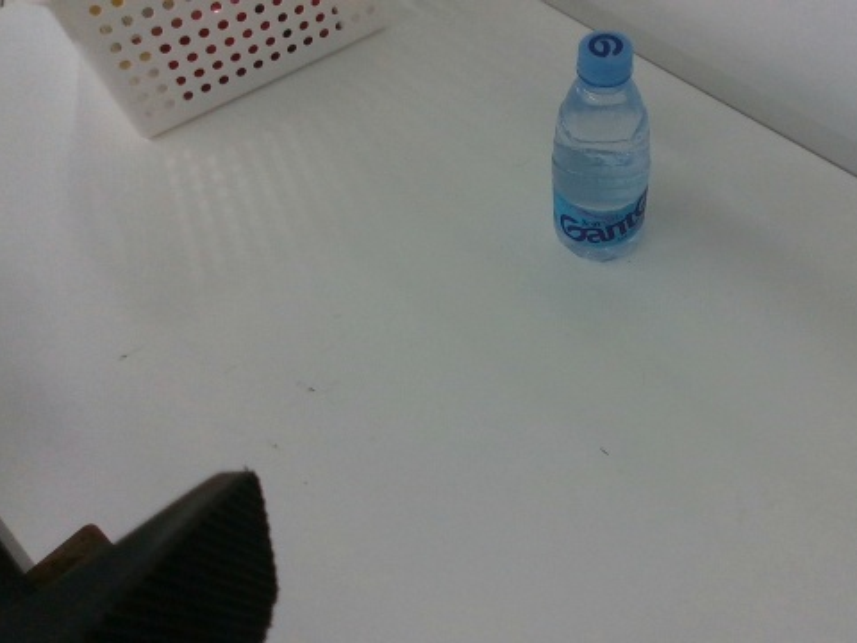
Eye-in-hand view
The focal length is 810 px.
[request] How much reach is still needed along the approach axis to get level with the bottle? (in cm)
[reply] 41.0
[request] Sideways move to line up with the bottle, please. (in cm) Use signs: + is right.
[reply] +3.2
